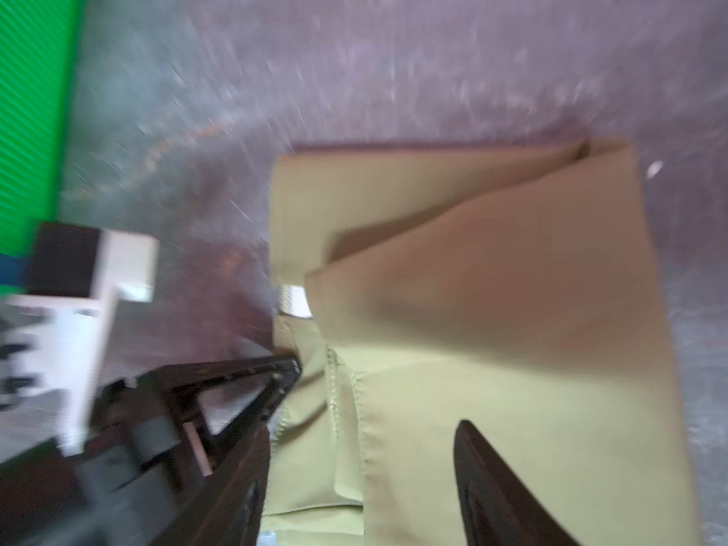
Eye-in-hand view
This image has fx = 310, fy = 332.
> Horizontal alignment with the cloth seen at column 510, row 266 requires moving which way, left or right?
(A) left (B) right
(B)
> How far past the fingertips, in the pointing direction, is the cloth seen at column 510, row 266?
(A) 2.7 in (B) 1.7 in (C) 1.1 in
(A)
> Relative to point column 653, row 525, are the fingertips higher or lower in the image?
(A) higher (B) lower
(A)
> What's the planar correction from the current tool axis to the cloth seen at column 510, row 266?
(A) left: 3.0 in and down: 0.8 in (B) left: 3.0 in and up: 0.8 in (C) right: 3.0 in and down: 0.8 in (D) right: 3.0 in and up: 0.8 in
(D)
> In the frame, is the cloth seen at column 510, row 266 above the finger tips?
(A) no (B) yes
(B)
